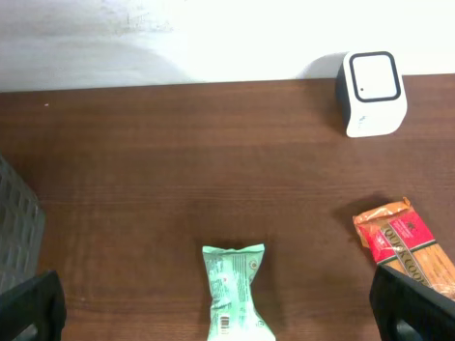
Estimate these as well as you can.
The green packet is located 12.9in from the end effector's fingertips.
